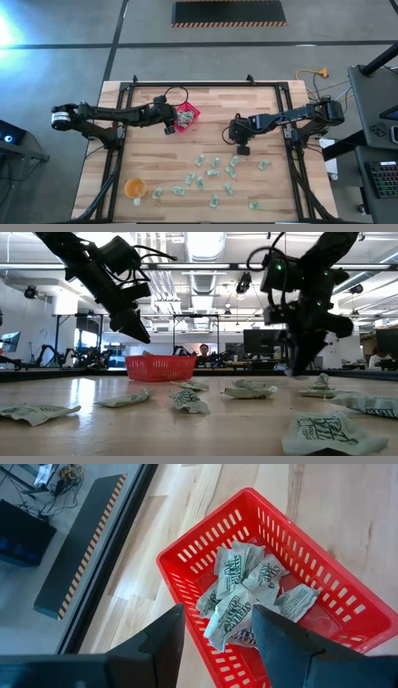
Query: How much further along its pointing direction must the tool tip go to reach the level of the red basket at 187,557? (Unit: mm) A rough figure will do.
Result: 107
Query: Quick one: lateral offset from the jaws to the red basket at 187,557? (Unit: mm) A rough figure will do. Positive means right.
Result: -24
